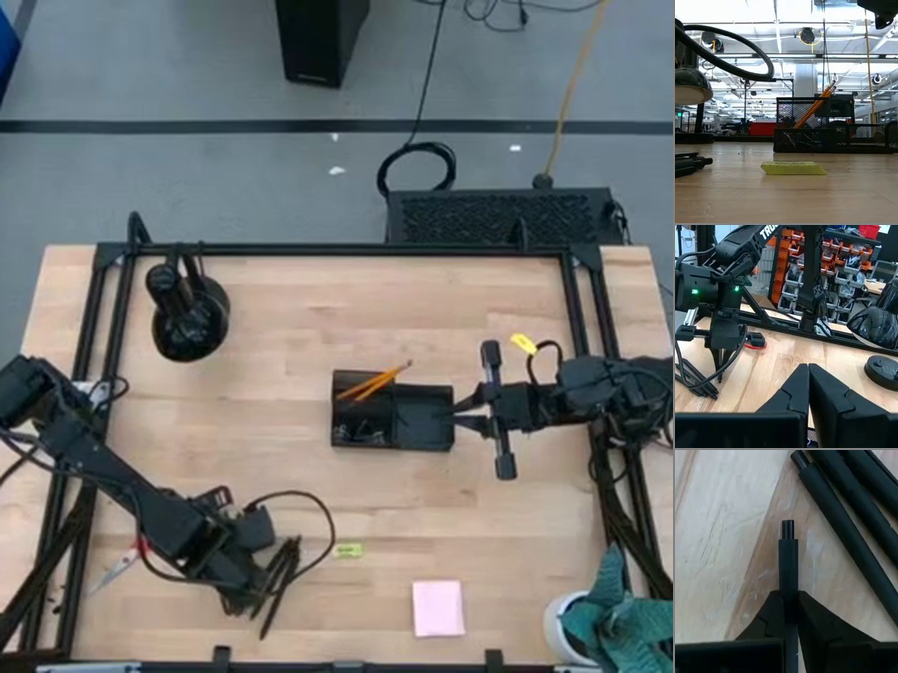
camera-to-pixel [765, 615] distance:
7.4 centimetres
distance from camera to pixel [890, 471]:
7.5 centimetres
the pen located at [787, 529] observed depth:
7.5 centimetres
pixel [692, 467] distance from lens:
7.1 centimetres
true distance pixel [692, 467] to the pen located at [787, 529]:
4.1 centimetres
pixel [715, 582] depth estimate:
8.1 centimetres
